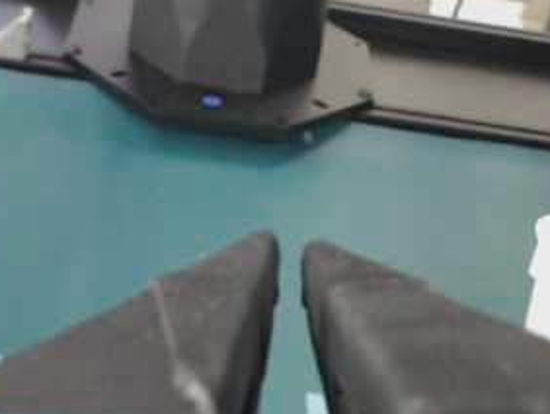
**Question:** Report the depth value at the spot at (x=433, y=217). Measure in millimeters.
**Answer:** 750

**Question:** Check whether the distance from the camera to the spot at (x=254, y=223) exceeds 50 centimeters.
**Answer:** Yes.

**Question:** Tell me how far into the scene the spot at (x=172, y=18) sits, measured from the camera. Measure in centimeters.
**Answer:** 77.7

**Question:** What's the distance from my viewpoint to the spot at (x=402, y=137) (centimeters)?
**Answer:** 83.1

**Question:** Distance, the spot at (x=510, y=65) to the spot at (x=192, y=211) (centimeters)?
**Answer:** 34.9

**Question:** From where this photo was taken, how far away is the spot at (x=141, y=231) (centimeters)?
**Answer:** 68.6

